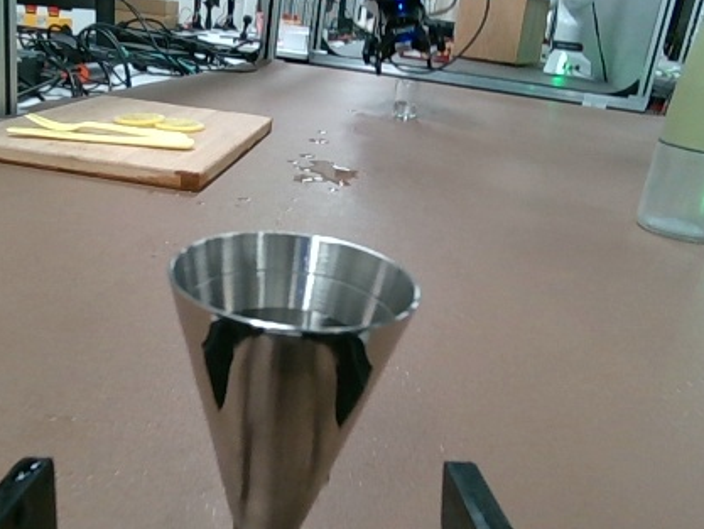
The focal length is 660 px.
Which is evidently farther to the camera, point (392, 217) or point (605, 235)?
point (605, 235)

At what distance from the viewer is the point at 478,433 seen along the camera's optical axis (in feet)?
0.956

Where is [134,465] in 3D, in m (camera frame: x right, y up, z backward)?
(-0.080, -0.073, -0.237)

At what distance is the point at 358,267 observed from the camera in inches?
5.59

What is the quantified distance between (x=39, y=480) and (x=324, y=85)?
1.380 m

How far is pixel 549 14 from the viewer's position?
10.535 ft

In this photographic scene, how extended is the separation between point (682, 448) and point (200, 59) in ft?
4.885

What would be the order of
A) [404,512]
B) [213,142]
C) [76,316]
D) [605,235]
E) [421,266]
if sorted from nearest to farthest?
[404,512], [76,316], [421,266], [605,235], [213,142]

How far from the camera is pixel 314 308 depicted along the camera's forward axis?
0.473 ft

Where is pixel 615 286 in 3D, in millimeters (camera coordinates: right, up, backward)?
(188, -15, -488)

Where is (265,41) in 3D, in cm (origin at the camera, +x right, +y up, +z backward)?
(-24.0, 62.2, -177.7)

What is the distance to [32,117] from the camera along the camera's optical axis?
61.6 cm

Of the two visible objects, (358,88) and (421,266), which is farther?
(358,88)

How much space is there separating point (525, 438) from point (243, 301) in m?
0.192

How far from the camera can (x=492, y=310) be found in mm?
416

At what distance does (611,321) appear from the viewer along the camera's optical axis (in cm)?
42.7

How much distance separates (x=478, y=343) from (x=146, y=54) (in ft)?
3.940

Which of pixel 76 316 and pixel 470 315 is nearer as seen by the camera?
pixel 76 316

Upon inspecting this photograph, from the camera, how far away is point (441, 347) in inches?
14.16

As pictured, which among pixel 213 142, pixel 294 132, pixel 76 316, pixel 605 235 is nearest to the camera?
pixel 76 316

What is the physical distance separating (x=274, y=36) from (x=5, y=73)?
47.14 inches

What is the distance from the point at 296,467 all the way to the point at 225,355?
0.028 metres

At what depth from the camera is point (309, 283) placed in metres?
0.145
